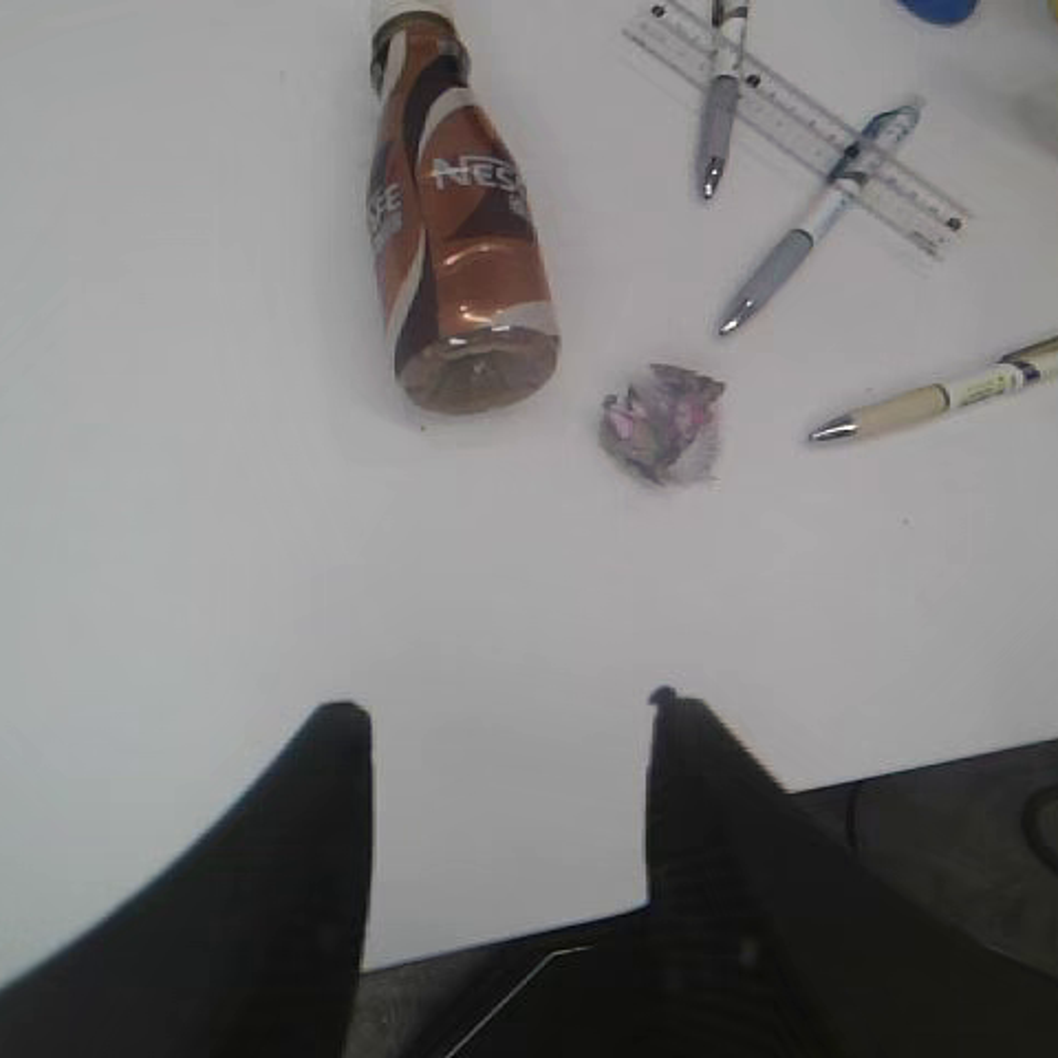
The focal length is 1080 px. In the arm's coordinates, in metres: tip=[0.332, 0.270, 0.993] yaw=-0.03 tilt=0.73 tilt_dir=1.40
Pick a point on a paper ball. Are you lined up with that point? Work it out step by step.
Paper ball: at (666, 422)
Where the gripper would land, going straight down: (408, 848)
Gap right in the picture ~ 0.084 m
Gap up in the picture ~ 0.142 m
Picture right, in the arm's axes = (cos(yaw), sin(yaw)) = (cos(-0.03), sin(-0.03)) = (1.000, -0.030)
Picture up, in the arm's axes = (-sin(yaw), cos(yaw)) = (0.030, 1.000)
Move = gap right * picture right + gap up * picture up = 0.084 * (1.000, -0.030) + 0.142 * (0.030, 1.000) = (0.088, 0.139) m
New position = tip + move = (0.332, 0.270) + (0.088, 0.139) = (0.420, 0.409) m
Length of the move = sqrt(0.088**2 + 0.139**2) = 0.165 m
Lined up (within 0.02 m)? 0.165 >= 0.02, so no
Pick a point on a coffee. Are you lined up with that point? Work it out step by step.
Coffee: at (452, 245)
Where the gripper would land, going straight down: (408, 848)
Gap right in the picture ~ 0.005 m
Gap up in the picture ~ 0.182 m
Picture right, in the arm's axes = (cos(yaw), sin(yaw)) = (cos(-0.03), sin(-0.03)) = (1.000, -0.030)
Picture up, in the arm's axes = (-sin(yaw), cos(yaw)) = (0.030, 1.000)
Move = gap right * picture right + gap up * picture up = 0.005 * (1.000, -0.030) + 0.182 * (0.030, 1.000) = (0.010, 0.182) m
New position = tip + move = (0.332, 0.270) + (0.010, 0.182) = (0.342, 0.452) m
Length of the move = sqrt(0.010**2 + 0.182**2) = 0.182 m
Lined up (within 0.02 m)? 0.182 >= 0.02, so no
